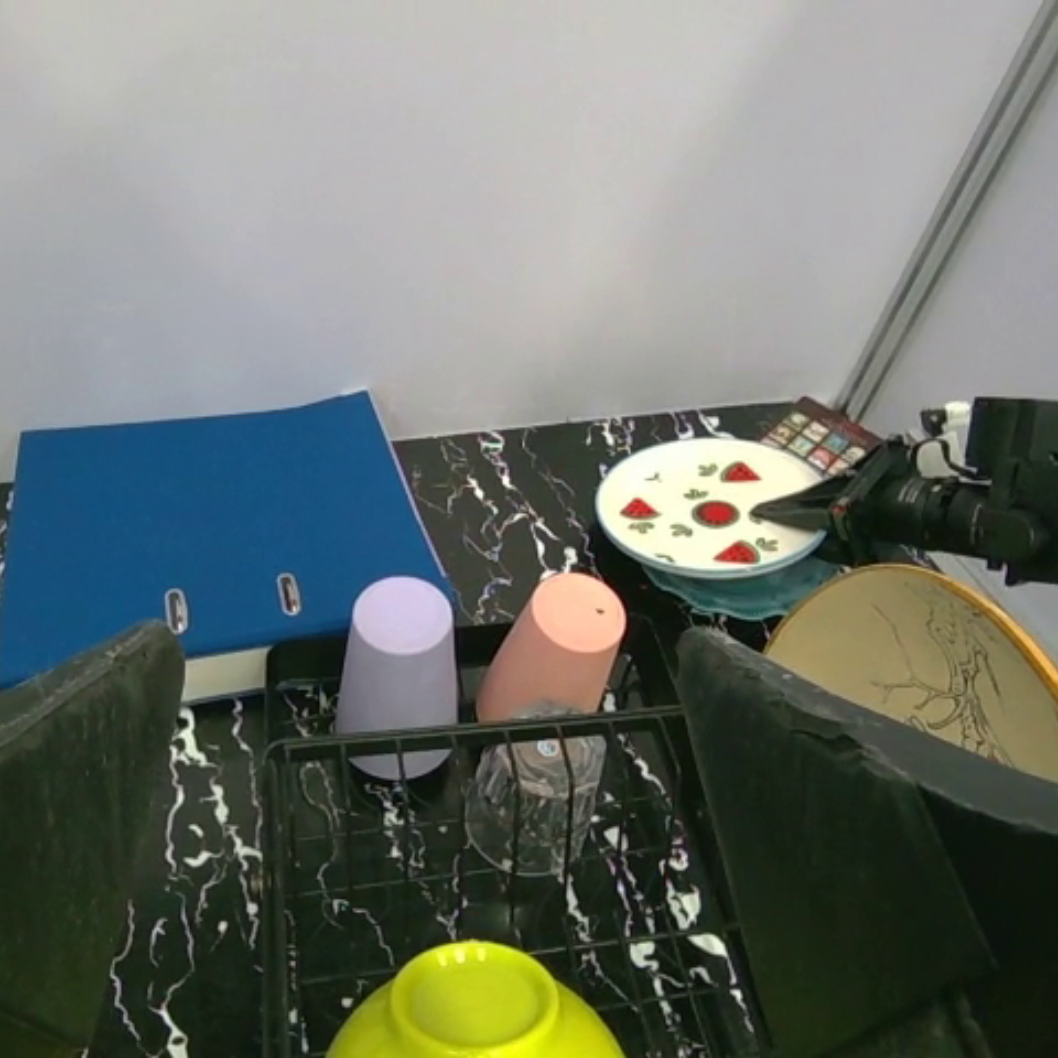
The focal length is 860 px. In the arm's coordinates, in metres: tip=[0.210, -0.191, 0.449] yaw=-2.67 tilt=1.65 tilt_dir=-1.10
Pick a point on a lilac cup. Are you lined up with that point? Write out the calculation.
Lilac cup: pixel (397, 675)
Going straight down, the gripper lands at: (383, 980)
Error right in the image ≈ 0.004 m
Error up in the image ≈ 0.212 m
Image right, in the arm's axes = (cos(yaw), sin(yaw)) = (cos(-2.67), sin(-2.67)) = (-0.891, -0.454)
Image up, in the arm's axes = (-sin(yaw), cos(yaw)) = (0.454, -0.891)
Move = error right * image right + error up * image up = 0.004 * (-0.891, -0.454) + 0.212 * (0.454, -0.891) = (0.093, -0.191) m
Target = tip + move = (0.210, -0.191) + (0.093, -0.191) = (0.303, -0.382) m
Length of the move = sqrt(0.093^2 + (-0.191)^2) = 0.212 m
Lined up (within 0.02 m)? 0.212 >= 0.02, so no
